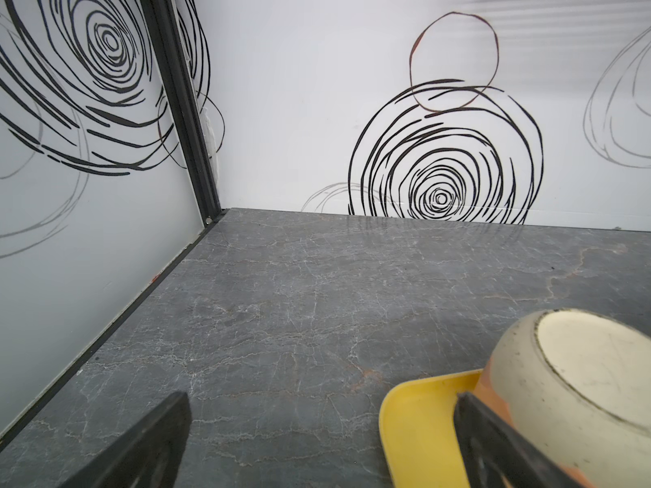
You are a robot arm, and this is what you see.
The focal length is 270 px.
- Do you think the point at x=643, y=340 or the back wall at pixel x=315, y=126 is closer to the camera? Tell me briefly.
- It's the point at x=643, y=340.
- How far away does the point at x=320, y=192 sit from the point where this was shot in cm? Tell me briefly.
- The depth is 52.0 centimetres.
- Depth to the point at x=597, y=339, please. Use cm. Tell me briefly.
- Around 14.9 centimetres.
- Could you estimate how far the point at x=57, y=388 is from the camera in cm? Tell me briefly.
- I'd estimate 23.4 centimetres.
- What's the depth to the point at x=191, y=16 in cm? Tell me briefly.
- 42.7 centimetres, roughly.
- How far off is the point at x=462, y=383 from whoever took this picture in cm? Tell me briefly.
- Roughly 22.4 centimetres.
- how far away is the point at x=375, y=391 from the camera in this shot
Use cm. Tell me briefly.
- 22.8 centimetres, roughly.
